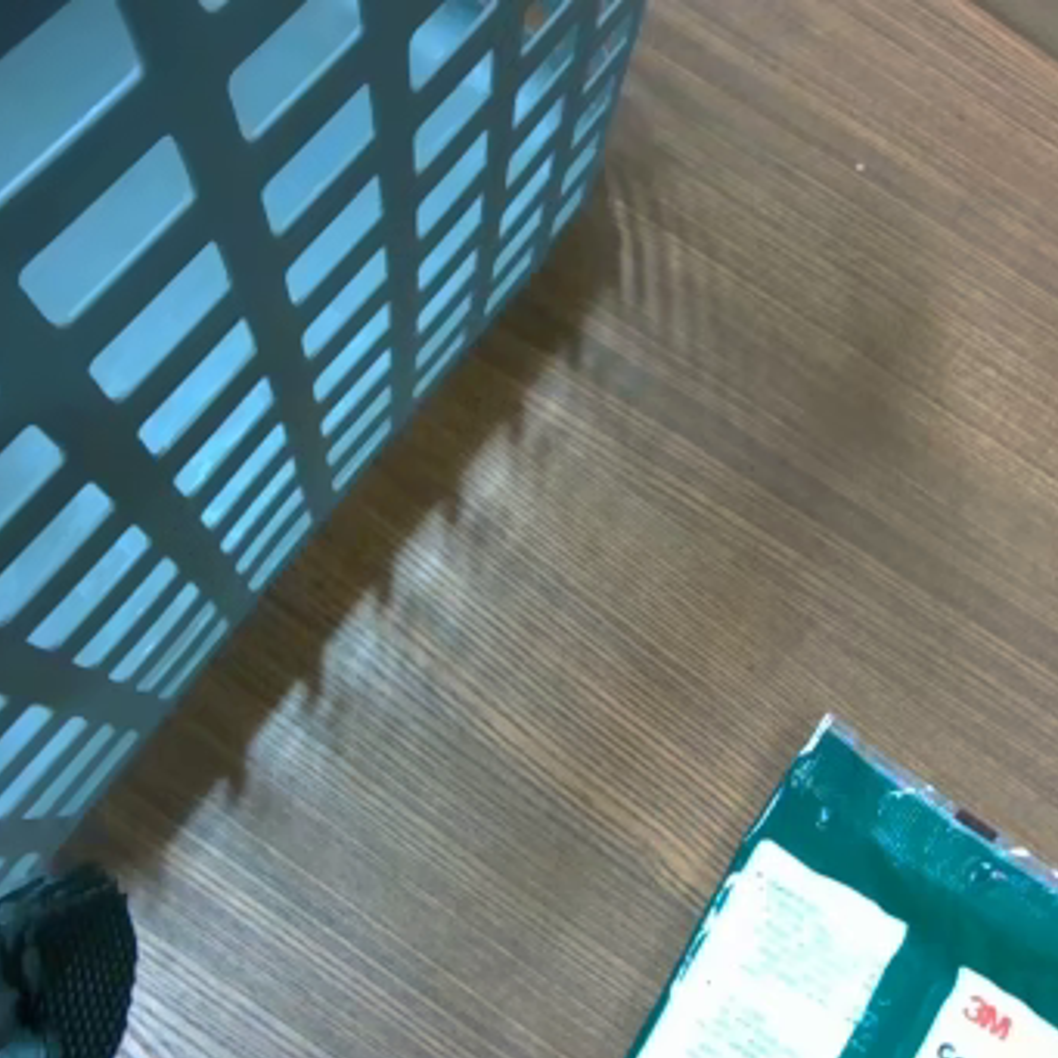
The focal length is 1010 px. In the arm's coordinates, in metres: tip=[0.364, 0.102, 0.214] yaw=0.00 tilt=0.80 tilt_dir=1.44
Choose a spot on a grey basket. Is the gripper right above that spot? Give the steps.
Grey basket: at (100, 246)
Where the gripper would land: (557, 909)
Offset right in the image ~ -0.069 m
Offset up in the image ~ 0.079 m
Image right, in the arm's axes = (cos(yaw), sin(yaw)) = (cos(0.00), sin(0.00)) = (1.000, 0.000)
Image up, in the arm's axes = (-sin(yaw), cos(yaw)) = (0.000, 1.000)
Move = offset right * image right + offset up * image up = -0.069 * (1.000, 0.000) + 0.079 * (0.000, 1.000) = (-0.069, 0.079) m
Goal = tip + move = (0.364, 0.102) + (-0.069, 0.079) = (0.295, 0.181) m
Length of the move = sqrt((-0.069)**2 + 0.079**2) = 0.105 m
Lined up (within 0.02 m)? 0.105 >= 0.02, so no
